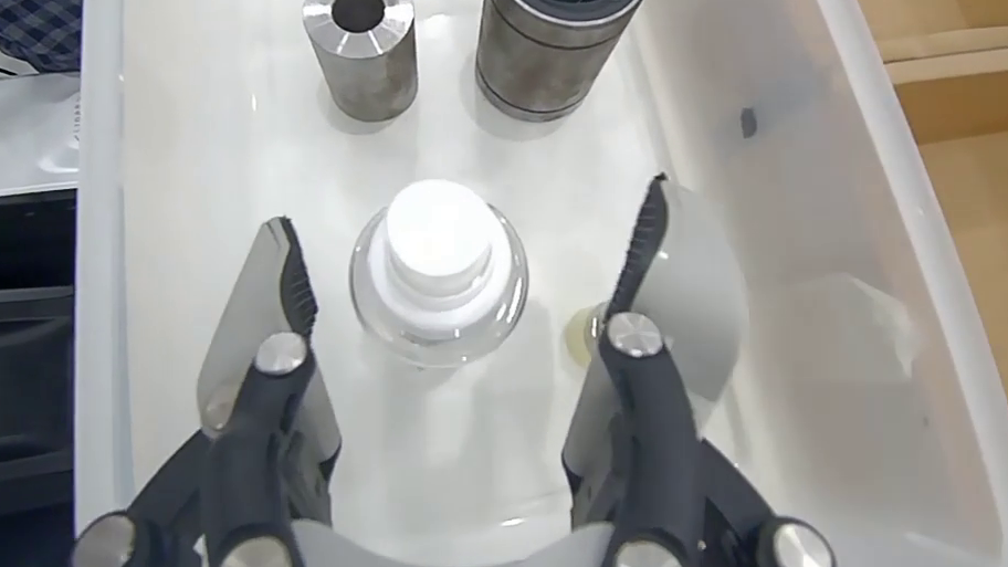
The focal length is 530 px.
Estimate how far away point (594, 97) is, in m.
0.23
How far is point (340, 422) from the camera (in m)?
0.19
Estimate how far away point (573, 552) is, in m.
0.06
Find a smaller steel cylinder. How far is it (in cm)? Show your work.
Pixel: (364, 40)
Endpoints: (316, 59), (414, 26)
Size in the image = √((414 − 316)² + (59 − 26)²) = 103 px
Real size ≈ 3.5 cm
Distance = focal length × real size / size in the image = 530 × 3.5 / 103 = 18.0 cm
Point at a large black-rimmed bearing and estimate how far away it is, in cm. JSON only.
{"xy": [558, 8], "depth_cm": 16.0}
